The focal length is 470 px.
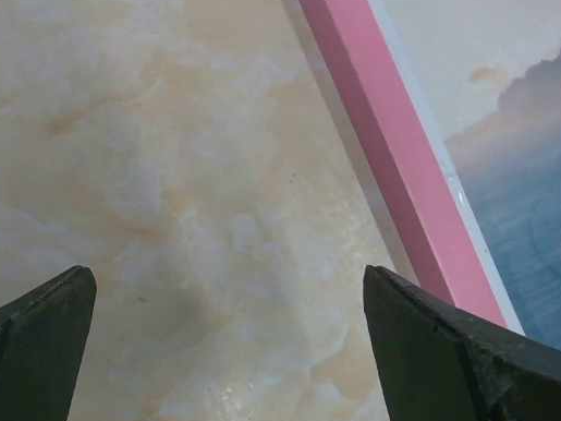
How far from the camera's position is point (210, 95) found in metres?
0.213

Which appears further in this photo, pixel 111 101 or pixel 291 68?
pixel 291 68

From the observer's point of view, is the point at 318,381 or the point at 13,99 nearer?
the point at 13,99

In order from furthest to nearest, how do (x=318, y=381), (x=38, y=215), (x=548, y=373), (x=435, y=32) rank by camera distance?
(x=435, y=32), (x=318, y=381), (x=38, y=215), (x=548, y=373)

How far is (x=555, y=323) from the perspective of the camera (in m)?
0.248

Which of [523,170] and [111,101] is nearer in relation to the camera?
[111,101]

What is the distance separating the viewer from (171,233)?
20.1cm

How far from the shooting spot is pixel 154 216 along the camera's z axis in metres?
0.200

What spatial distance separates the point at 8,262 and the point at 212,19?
0.461 ft

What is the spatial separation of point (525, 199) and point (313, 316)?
5.00 inches

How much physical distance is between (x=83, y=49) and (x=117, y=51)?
15 millimetres

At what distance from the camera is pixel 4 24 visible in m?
0.190

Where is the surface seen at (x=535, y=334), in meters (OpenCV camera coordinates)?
(0.124, 0.061, 0.244)

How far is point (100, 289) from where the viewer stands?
19.0 centimetres

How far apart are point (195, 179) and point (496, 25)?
0.178 meters

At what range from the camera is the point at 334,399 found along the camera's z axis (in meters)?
0.213

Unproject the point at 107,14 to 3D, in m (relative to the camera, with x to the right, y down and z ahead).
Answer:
(-0.077, -0.087, 0.203)

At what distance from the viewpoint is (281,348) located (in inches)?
8.23

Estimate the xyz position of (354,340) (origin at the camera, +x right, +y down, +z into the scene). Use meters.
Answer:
(0.033, 0.060, 0.219)

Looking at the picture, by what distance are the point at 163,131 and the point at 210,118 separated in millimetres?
22

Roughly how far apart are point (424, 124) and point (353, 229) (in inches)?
2.45

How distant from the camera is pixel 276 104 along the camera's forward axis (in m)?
0.221

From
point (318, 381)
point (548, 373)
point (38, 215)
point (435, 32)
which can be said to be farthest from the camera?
point (435, 32)
